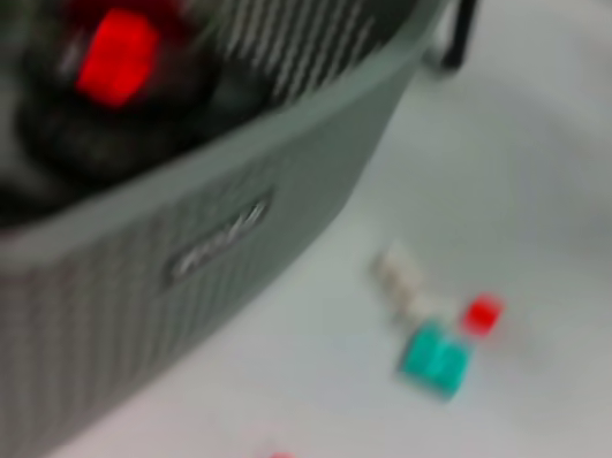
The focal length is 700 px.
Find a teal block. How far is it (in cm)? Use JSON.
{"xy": [436, 360], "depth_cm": 37.9}
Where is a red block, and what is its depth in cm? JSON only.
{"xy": [482, 314], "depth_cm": 41.9}
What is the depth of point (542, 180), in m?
0.543
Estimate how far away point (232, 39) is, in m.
0.443
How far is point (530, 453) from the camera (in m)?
0.372
